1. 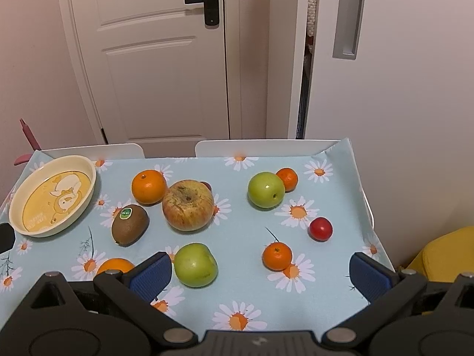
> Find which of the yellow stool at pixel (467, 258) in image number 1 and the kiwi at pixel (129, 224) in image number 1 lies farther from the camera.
the yellow stool
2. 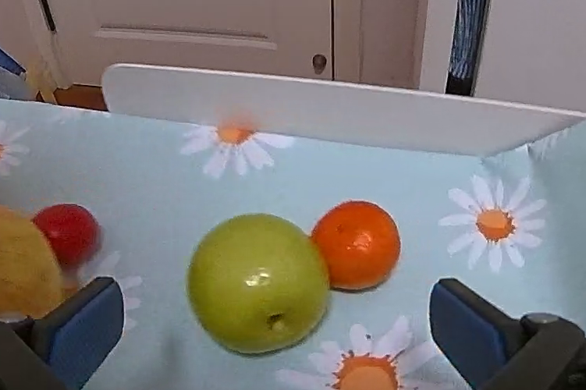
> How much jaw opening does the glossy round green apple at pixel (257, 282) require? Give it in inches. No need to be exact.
2 inches
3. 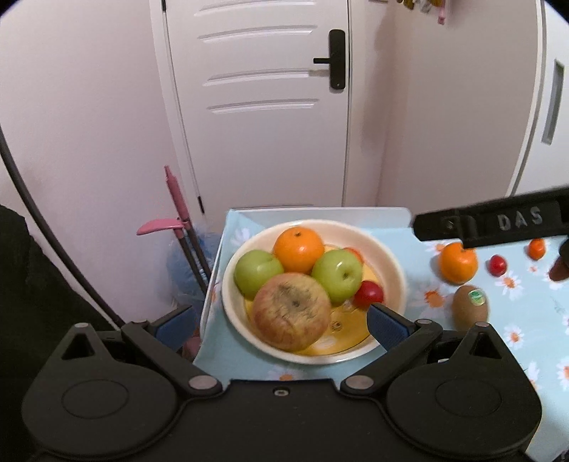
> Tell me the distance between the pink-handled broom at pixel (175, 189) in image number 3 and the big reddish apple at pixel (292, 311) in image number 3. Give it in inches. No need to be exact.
14 inches
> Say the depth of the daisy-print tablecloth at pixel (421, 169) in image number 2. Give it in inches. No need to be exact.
12 inches
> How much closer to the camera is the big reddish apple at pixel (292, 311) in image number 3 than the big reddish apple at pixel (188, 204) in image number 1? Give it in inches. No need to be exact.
6 inches
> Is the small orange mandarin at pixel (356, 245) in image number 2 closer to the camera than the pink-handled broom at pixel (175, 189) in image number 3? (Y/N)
Y
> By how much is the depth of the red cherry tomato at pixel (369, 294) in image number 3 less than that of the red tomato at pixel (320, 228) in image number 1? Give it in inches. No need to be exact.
4 inches
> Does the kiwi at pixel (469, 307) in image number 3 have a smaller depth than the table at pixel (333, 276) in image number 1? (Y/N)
Y
